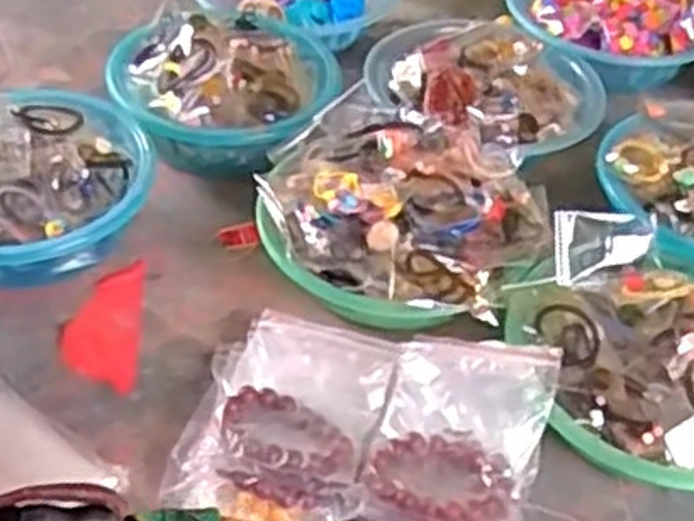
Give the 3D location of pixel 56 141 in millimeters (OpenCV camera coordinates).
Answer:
(-259, -106, 915)

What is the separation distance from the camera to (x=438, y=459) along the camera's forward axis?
28.43 inches

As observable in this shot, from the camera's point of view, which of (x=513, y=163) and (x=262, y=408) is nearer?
(x=262, y=408)

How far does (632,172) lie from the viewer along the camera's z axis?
3.025 ft

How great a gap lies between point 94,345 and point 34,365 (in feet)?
0.163

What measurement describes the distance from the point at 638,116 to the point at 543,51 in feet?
0.470

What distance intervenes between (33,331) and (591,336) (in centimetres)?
45.6

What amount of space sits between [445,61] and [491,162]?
18.6 centimetres

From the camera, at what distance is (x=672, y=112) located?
988mm

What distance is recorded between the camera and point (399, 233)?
0.820m

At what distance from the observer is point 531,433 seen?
0.735m

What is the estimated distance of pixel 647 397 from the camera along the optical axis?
75.8cm

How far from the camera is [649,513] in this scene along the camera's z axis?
2.517 ft

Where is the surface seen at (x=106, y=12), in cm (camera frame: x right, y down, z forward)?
(-29.9, -30.8, 127.0)

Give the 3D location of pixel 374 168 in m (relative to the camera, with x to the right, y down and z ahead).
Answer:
(0.023, -0.077, 0.865)

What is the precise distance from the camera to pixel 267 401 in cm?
75.4

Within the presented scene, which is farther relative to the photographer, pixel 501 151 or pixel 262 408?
pixel 501 151

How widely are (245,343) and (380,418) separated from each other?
140 mm

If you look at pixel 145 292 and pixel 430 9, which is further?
pixel 430 9

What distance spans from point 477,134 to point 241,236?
0.776ft

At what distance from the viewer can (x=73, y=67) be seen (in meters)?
1.112

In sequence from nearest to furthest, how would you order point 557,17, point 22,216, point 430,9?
point 22,216 → point 557,17 → point 430,9

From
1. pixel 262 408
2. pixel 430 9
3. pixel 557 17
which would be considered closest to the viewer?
pixel 262 408
